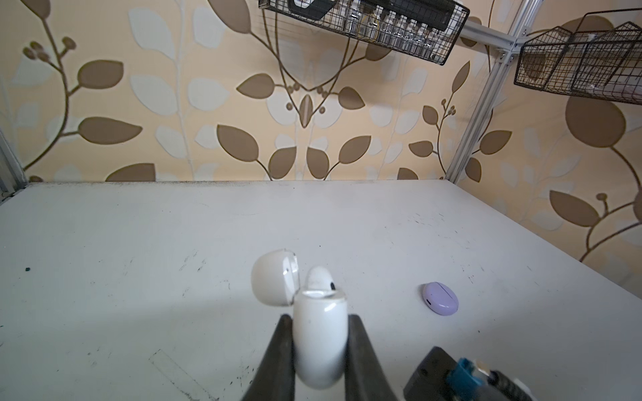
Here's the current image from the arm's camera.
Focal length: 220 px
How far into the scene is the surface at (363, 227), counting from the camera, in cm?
49.0 centimeters.
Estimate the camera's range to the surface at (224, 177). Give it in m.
0.592 meters.
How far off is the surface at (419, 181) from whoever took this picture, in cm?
76.0 centimeters.
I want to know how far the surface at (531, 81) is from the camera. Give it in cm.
60.9 centimeters.
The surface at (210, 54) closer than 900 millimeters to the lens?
Yes.
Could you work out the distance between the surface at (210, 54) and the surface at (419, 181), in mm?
676 millimeters.
